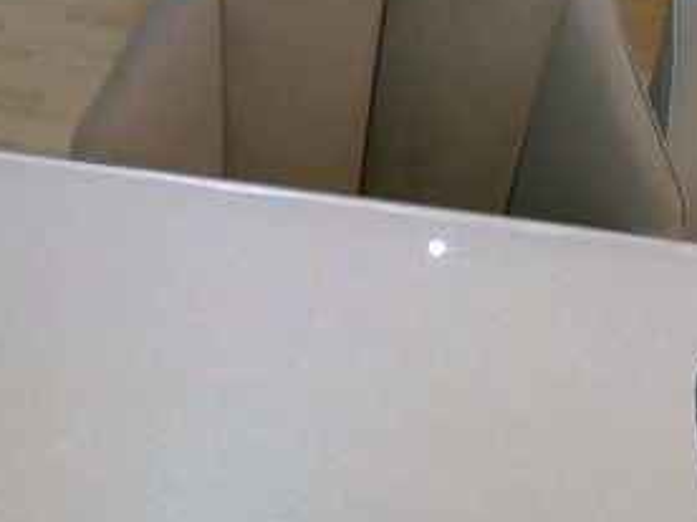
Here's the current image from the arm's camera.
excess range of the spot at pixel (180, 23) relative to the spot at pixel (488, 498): 8 inches
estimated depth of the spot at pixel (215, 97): 32 inches
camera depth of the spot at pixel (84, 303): 26 inches
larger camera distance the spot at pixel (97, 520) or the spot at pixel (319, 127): The spot at pixel (319, 127)
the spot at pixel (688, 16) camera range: 33 inches
